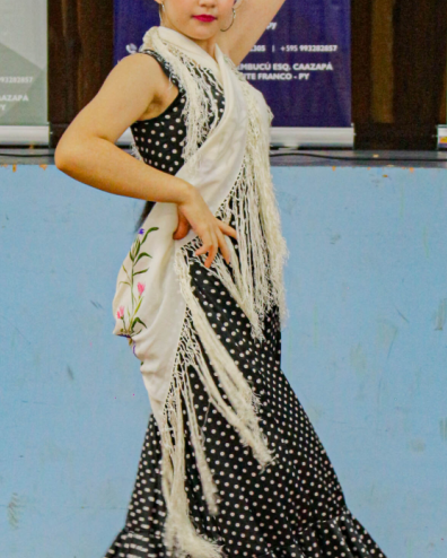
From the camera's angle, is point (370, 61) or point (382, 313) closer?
point (382, 313)

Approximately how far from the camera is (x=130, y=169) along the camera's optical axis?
6813mm

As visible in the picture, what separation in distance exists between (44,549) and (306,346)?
44.7 inches

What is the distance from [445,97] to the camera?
11607mm

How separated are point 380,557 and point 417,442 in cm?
213

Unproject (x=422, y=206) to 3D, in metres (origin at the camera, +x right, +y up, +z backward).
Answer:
(0.64, 0.23, -9.41)

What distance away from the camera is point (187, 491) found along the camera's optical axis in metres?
7.18

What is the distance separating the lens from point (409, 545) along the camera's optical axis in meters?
9.63

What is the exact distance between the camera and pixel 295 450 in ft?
23.5

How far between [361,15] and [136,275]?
14.7 ft

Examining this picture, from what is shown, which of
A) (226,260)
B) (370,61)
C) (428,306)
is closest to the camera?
(226,260)

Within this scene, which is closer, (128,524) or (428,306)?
(128,524)

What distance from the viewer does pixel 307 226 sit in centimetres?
950

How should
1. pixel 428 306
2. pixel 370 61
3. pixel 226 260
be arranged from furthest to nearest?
pixel 370 61, pixel 428 306, pixel 226 260

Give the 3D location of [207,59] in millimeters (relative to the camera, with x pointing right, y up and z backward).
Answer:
(-40, 541, -7220)

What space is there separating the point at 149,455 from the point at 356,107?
4.59 meters

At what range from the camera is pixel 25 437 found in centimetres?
977

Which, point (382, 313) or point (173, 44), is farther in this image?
point (382, 313)

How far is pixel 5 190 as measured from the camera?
965 centimetres

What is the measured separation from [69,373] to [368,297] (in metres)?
1.04

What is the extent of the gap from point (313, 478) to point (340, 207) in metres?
2.39

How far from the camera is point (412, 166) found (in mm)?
9489

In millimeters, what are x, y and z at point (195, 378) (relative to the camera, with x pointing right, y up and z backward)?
(-67, -243, -7117)
